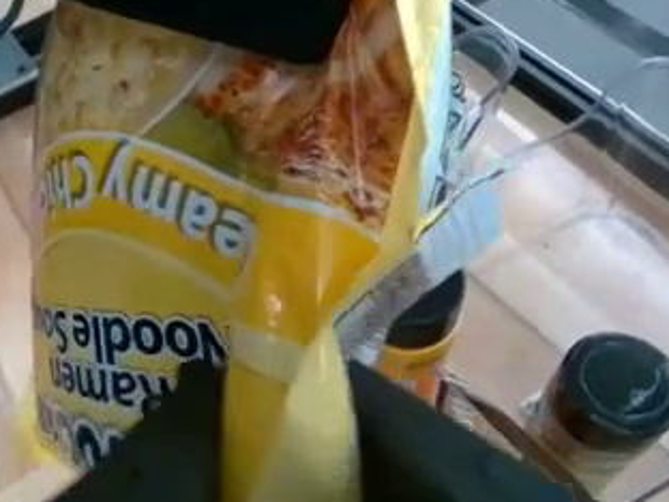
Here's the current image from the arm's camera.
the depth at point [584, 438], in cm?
approximately 29 centimetres
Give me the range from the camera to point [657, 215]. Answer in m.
approximately 0.47 metres
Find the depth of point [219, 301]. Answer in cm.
approximately 11 centimetres
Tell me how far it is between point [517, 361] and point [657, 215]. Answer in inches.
approximately 5 inches
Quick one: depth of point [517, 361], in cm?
approximately 41 centimetres
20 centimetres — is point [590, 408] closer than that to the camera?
nope
